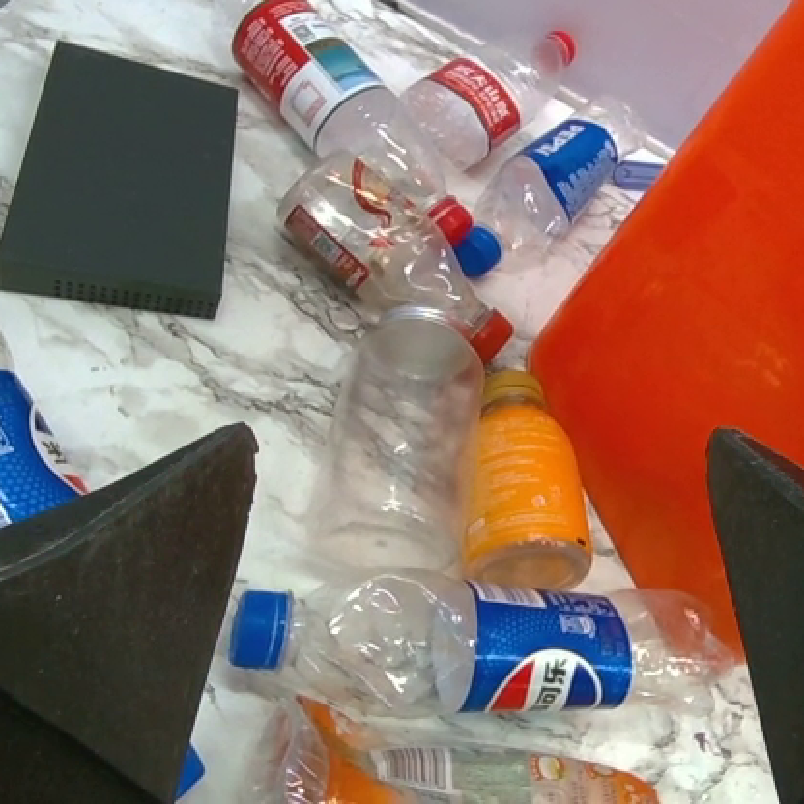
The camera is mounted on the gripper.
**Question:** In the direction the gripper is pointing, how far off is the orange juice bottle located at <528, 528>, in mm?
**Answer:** 82

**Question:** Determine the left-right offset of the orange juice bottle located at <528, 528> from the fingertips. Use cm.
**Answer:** 1.3 right

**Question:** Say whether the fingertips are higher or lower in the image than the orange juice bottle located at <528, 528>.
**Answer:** higher

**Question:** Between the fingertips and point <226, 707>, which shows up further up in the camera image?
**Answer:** the fingertips

